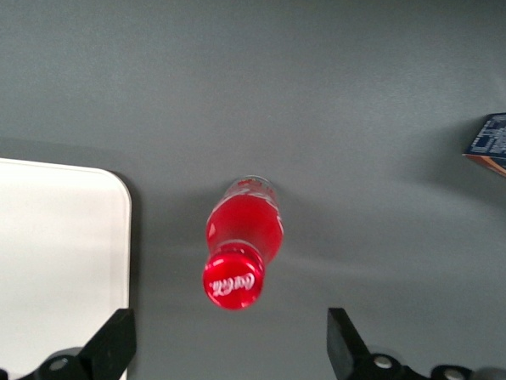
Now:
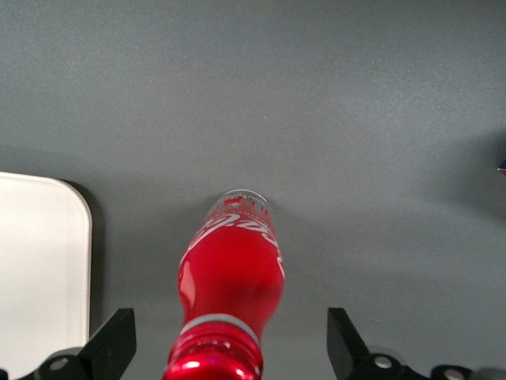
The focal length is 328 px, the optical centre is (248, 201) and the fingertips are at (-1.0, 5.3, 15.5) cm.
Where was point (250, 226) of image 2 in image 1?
[258, 195]
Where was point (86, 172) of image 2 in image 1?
[126, 164]
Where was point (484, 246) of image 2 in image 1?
[455, 219]
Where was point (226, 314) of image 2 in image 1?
[239, 240]
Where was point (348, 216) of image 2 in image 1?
[339, 196]
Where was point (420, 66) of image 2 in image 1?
[395, 72]
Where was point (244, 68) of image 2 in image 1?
[252, 77]
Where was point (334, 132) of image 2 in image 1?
[325, 127]
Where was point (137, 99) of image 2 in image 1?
[166, 104]
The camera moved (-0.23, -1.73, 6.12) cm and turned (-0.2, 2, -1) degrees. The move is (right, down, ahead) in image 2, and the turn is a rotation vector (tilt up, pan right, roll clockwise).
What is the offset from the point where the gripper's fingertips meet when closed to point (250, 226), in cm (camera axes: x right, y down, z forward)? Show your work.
Match in image 1: (258, 195)
Lens distortion: small
With the camera's turn undone = (258, 195) rotated by (0.2, -2, 1) degrees = (247, 194)
Shift in y = 194 - 226 = -32 px
Pixels from centre = 194 - 201 = -7 px
Depth = (focal length * move down - pixels from centre * move ahead) / shift = (328 * (-1.73) - (-7) * 6.12) / (-32) = (-567.44 - (-42.84)) / (-32) = -524.6 / (-32) = 16.4 cm
Right of the camera = (x - centre x) * depth / focal length = (250 - 248) * 16.4 / 328 = 0.1 cm
Down from the camera = (y - centre y) * depth / focal length = (226 - 201) * 16.4 / 328 = 1.2 cm
From the fingertips = (right, down, depth) - fingertips = (0.1, 1.2, 16.4) - (-1.0, 5.3, 15.5) = (1.1, -4.1, 0.9) cm
Between the fingers? no
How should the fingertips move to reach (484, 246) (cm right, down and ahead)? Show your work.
Match in image 1: (455, 219)
Lens distortion: small
With the camera's turn undone = (455, 219) rotated by (0.2, -2, 1) degrees = (439, 221)
Shift in x = 439 - 484 = -45 px
Pixels from centre = 439 - 248 = 191 px
Depth = (focal length * move right - pixels from centre * move ahead) / shift = (328 * (-0.23) - 191 * 6.12) / (-45) = (-75.44 - 1168.92) / (-45) = -1244.36 / (-45) = 27.7 cm
Right of the camera: about 20.1 cm
Down from the camera: about 3.8 cm
From the fingertips = (right, down, depth) - fingertips = (20.1, 3.8, 27.7) - (-1.0, 5.3, 15.5) = (21.1, -1.5, 12.2) cm
Between the fingers? no
